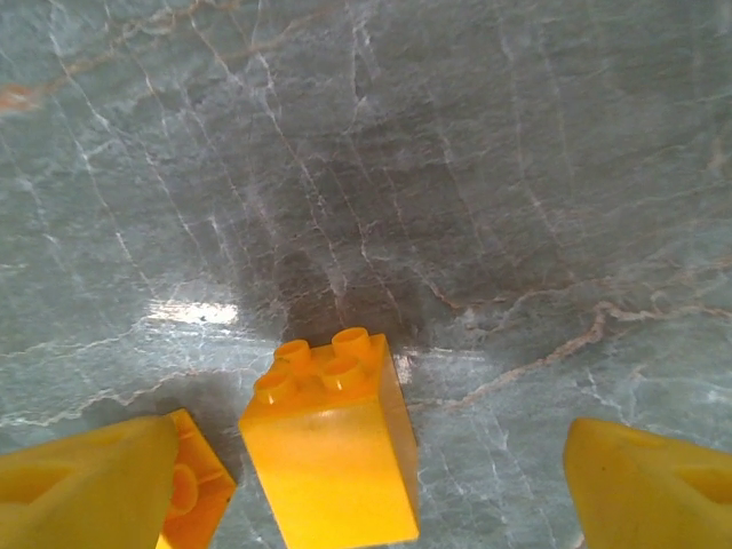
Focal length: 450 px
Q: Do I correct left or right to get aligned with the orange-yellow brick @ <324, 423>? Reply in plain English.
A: The lateral correction needed for the orange-yellow brick @ <324, 423> is to the left.
